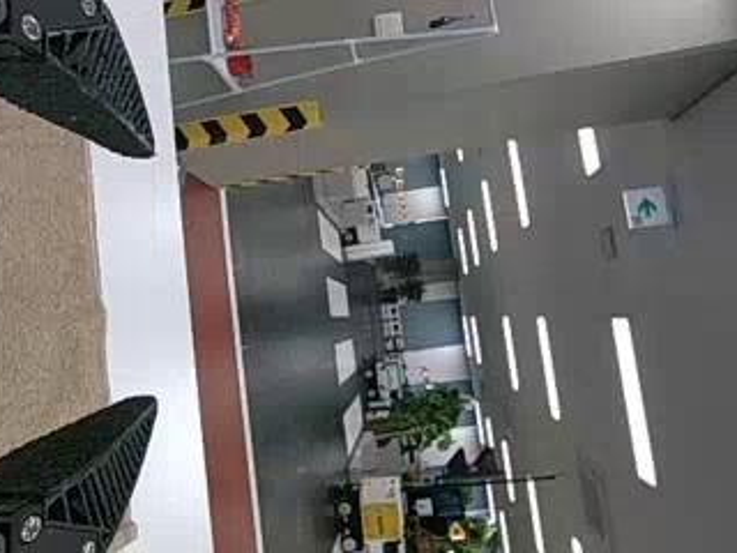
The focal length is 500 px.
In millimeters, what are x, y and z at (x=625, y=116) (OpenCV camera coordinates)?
(1389, -869, 2742)

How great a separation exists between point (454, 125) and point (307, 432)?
3292 mm

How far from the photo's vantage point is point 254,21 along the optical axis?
2.295 m

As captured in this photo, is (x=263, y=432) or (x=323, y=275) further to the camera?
(x=323, y=275)

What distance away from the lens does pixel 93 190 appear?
1.555 ft

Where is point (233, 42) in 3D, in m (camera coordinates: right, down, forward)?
(-0.562, -0.974, 2.048)

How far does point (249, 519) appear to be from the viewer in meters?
3.017

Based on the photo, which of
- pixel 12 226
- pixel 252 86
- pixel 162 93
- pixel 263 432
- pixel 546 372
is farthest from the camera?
pixel 546 372

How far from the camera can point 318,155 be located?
272.0 centimetres

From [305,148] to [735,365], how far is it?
8.238 ft

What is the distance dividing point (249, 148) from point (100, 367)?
2201 millimetres

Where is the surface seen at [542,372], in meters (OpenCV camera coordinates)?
(2.318, 1.279, 6.773)

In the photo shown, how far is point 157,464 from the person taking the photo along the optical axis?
0.527 metres

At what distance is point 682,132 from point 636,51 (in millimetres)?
949

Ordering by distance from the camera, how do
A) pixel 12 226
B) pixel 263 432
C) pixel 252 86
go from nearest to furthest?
pixel 12 226 → pixel 252 86 → pixel 263 432

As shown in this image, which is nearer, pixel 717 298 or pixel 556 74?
pixel 556 74

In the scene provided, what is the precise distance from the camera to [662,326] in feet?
11.046

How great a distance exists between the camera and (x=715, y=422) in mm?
2903

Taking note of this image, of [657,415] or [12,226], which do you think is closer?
[12,226]

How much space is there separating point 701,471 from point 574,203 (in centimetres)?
244.7

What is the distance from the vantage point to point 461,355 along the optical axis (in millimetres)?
11796

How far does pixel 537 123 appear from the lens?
8.804 feet

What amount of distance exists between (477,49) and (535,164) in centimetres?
389.6
